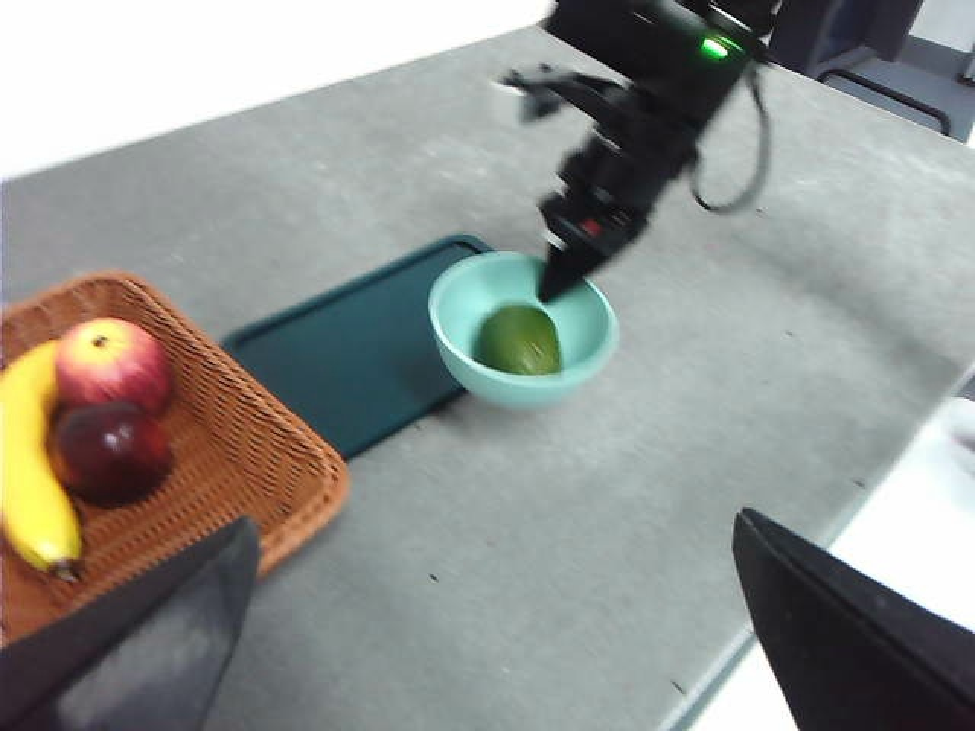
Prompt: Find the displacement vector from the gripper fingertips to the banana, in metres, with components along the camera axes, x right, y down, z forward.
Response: (-0.268, 0.059, 0.280)

